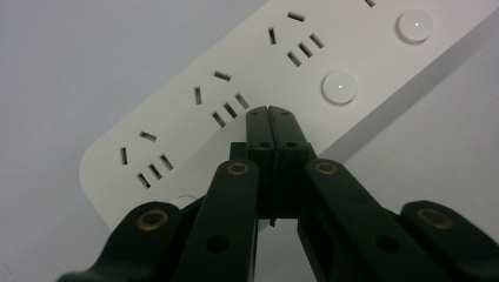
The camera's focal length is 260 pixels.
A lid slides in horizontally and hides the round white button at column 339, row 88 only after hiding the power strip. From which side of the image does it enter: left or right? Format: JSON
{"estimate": "left"}
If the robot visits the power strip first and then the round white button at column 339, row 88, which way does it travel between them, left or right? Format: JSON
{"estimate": "right"}
